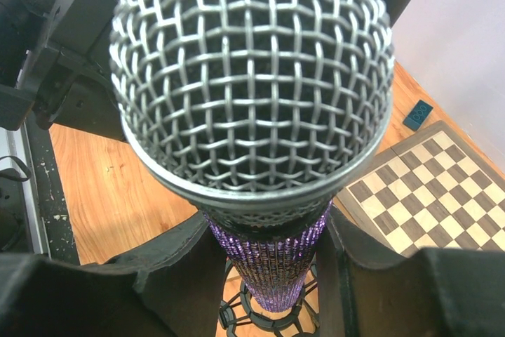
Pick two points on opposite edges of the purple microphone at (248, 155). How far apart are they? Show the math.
Physical size ≈ 5.0 cm
Endpoints: (138, 155), (372, 155)
Size in pixels = 372 - 138 = 234 px
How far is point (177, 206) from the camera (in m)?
0.460
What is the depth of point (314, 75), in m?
0.052
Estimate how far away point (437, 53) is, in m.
0.596
